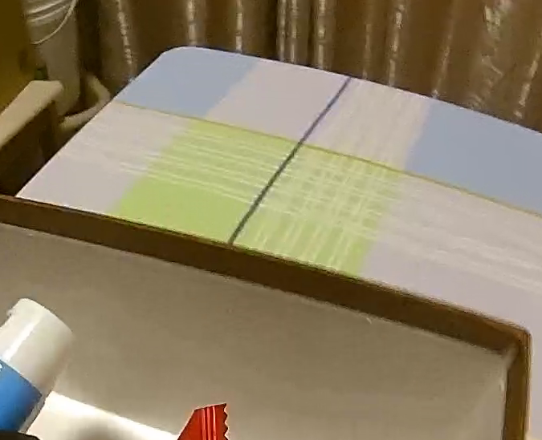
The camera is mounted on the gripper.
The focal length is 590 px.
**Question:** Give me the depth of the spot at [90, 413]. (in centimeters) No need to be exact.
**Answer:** 24

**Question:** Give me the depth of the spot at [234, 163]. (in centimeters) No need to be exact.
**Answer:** 39

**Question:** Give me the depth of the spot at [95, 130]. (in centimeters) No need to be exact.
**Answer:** 41

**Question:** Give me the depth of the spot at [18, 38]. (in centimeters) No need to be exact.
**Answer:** 96

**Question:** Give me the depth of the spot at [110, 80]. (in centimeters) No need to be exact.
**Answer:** 133

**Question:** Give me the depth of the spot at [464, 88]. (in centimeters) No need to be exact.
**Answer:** 124

